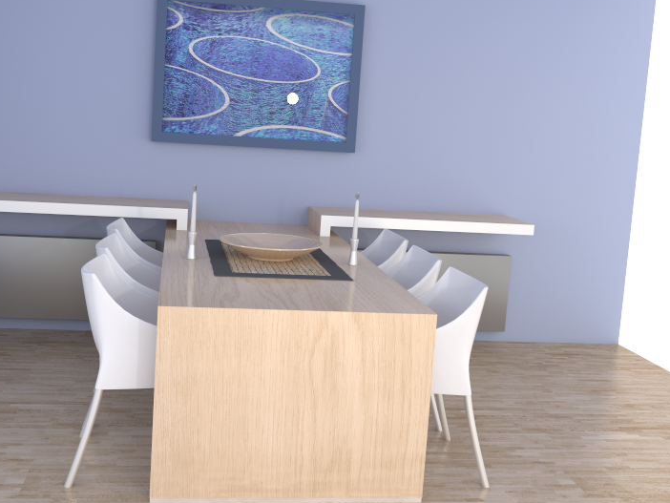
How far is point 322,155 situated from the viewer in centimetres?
529

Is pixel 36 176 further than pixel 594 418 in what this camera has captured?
Yes

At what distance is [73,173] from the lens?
5033 millimetres

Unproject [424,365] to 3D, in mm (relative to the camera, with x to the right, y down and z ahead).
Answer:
(324, 413, 3128)

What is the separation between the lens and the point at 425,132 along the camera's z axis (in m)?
5.39

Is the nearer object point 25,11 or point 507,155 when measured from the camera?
point 25,11

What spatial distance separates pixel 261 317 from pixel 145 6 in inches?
108

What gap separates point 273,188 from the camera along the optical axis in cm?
527

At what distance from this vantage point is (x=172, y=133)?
16.5 ft

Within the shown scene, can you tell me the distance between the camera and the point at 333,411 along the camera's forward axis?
309 cm

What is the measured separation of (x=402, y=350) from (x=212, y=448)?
765 millimetres

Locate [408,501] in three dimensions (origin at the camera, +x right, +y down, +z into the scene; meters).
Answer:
(0.27, 0.93, 3.21)

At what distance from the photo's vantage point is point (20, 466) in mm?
3235

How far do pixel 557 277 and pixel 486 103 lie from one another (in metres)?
1.26

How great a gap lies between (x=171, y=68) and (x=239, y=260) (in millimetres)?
1635

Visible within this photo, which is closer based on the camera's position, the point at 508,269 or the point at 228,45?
the point at 228,45

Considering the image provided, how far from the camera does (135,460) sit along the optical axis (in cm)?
337

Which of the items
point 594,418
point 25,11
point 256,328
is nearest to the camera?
point 256,328

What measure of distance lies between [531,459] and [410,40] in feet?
8.94

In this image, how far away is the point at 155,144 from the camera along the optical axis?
16.7 feet

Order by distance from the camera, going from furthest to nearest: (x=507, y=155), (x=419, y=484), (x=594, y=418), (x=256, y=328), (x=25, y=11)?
(x=507, y=155), (x=25, y=11), (x=594, y=418), (x=419, y=484), (x=256, y=328)

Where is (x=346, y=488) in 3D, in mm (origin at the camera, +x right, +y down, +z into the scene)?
(42, 867, 3154)

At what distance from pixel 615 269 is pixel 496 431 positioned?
7.24 ft
